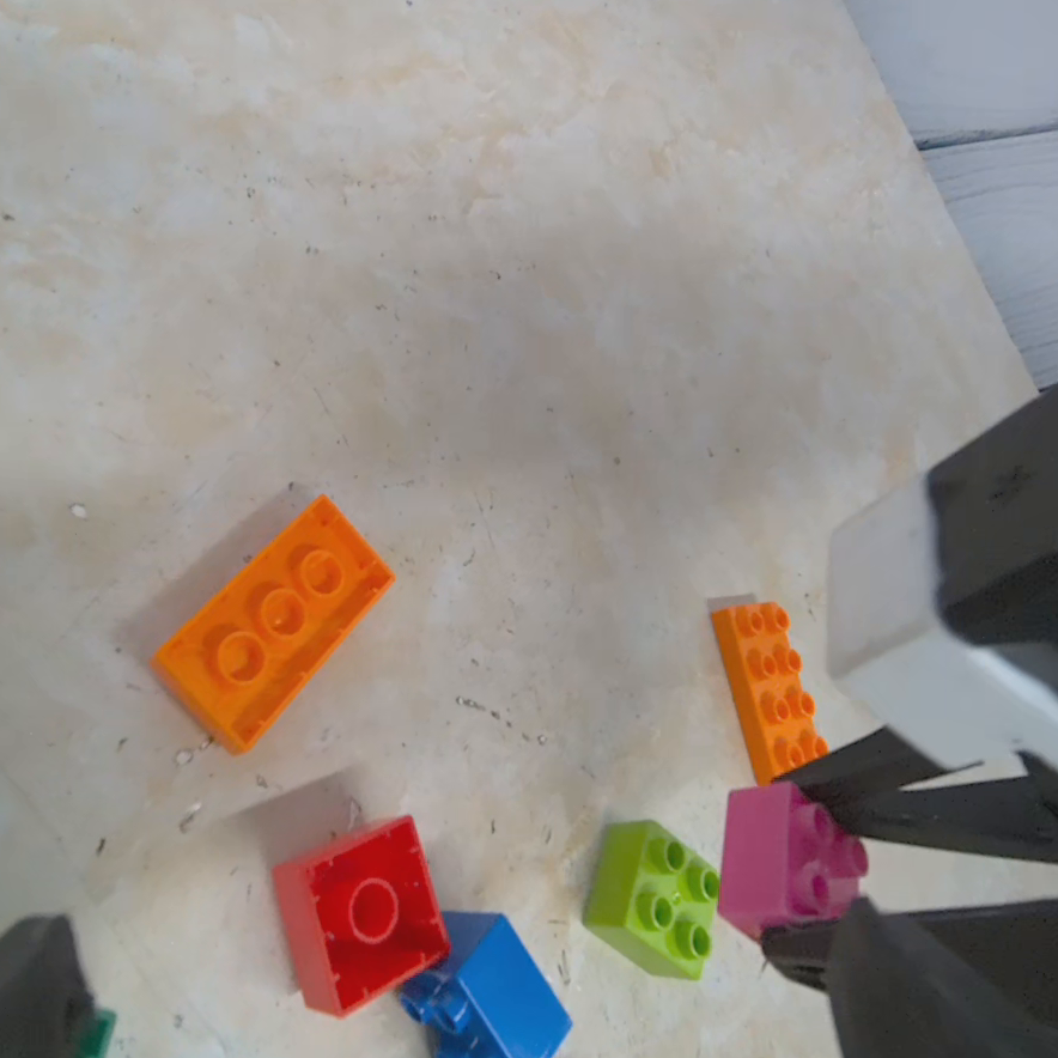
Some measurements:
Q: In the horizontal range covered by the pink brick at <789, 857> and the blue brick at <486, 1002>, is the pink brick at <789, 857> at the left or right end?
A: Right
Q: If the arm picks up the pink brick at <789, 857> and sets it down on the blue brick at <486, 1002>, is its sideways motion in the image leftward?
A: Yes
